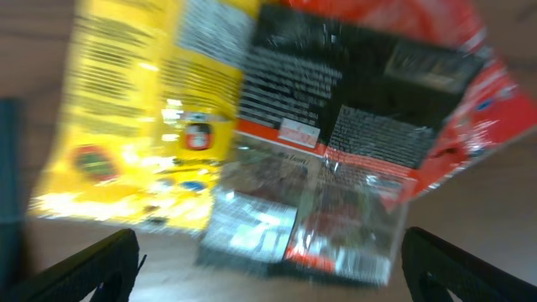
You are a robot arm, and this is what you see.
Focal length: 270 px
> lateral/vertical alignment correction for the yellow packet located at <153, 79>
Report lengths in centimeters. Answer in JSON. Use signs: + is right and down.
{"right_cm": -5.6, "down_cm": -4.7}
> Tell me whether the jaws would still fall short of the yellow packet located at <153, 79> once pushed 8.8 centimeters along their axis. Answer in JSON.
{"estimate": false}
